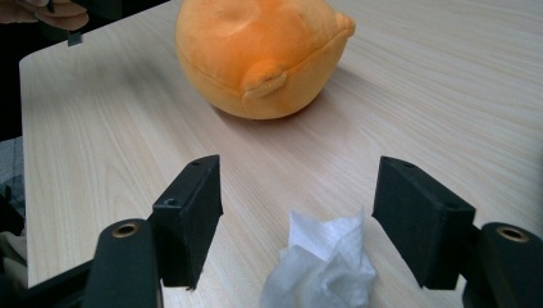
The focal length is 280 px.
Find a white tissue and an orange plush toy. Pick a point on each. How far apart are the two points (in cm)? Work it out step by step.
White tissue: pixel (323, 273), depth ~ 11.6 cm
Orange plush toy: pixel (260, 48), depth ~ 18.4 cm
Difference in the image plane ~ 12.4 cm
Depth difference = 18.4 - 11.6 = 6.8 cm
Straight-line distance = sqrt(difference in the image plane**2 + depth difference**2) = sqrt(12.4**2 + 6.8**2) = 14.1 cm
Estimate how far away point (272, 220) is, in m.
0.185
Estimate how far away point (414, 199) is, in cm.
7.9
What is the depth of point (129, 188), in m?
0.222
